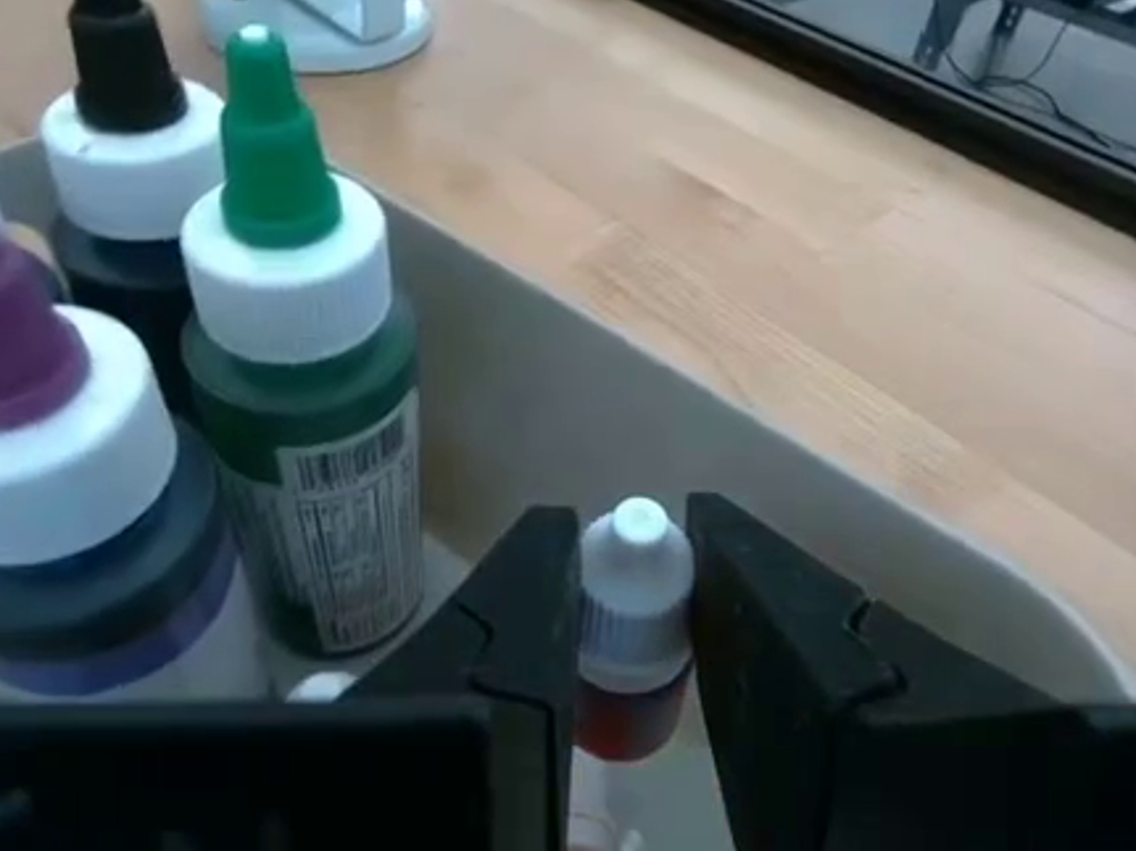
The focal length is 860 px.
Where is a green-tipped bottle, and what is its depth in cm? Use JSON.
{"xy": [299, 333], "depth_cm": 11.0}
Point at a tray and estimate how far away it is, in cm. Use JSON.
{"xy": [562, 420], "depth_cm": 15.1}
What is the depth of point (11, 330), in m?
0.08
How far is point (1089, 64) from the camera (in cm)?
245.3
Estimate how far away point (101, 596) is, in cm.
9.6
